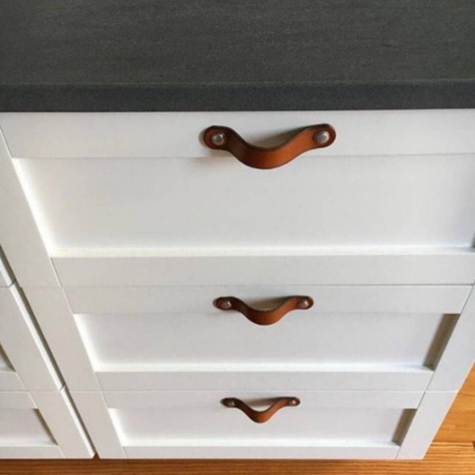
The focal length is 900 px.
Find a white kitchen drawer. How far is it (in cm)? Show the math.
Location: (243, 346)
Endpoints: (47, 335), (449, 335)
Span in the image = 449 - 47 = 402 px
True span ≈ 55.7 cm
Distance = focal length × true span / span in the image = 900 × 55.7 / 402 = 124.7 cm
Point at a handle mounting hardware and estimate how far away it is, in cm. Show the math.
Location: (270, 152)
Endpoints: (209, 147), (334, 140)
Span in the image = √((334 - 209)² + (147 - 140)²) = 125 px
True span ≈ 13.6 cm
Distance = focal length × true span / span in the image = 900 × 13.6 / 125 = 97.9 cm
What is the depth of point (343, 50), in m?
0.976
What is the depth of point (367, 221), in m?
1.080
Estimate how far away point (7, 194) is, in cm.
104.2
